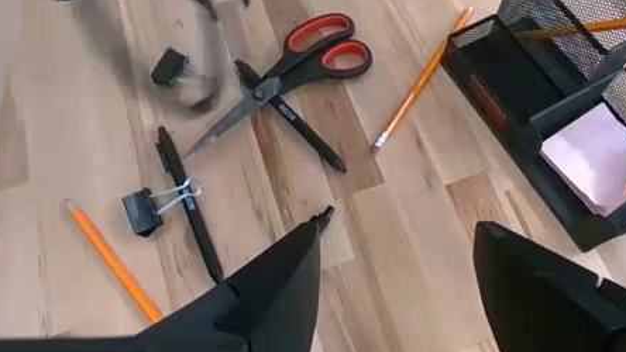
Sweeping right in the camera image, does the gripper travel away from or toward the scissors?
away from

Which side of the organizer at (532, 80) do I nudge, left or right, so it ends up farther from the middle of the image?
left

